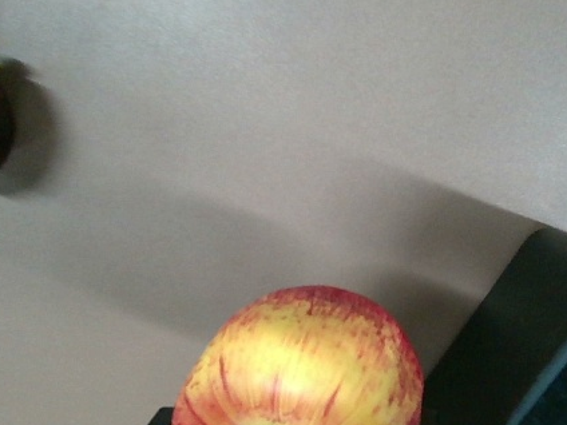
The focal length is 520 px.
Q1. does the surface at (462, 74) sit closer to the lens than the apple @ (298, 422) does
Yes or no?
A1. No

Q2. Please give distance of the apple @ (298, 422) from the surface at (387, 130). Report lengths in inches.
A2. roughly 6.0 inches

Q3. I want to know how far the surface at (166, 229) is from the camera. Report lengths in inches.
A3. The surface at (166, 229) sits about 10.5 inches away.

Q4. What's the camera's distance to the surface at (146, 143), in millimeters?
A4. About 260 millimeters.

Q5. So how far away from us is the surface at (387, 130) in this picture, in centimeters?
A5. 23.8 centimeters from the camera.

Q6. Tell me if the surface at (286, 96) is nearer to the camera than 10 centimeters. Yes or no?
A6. No

